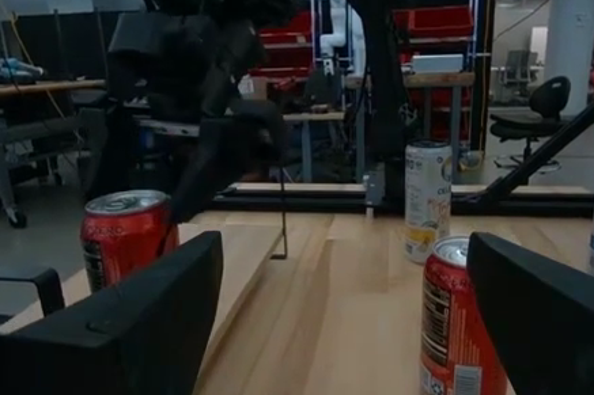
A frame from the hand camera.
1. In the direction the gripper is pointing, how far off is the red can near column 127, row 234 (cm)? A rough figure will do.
15 centimetres
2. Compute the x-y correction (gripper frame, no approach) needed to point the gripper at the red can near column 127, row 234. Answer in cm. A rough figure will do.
Left by 13 centimetres and down by 7 centimetres
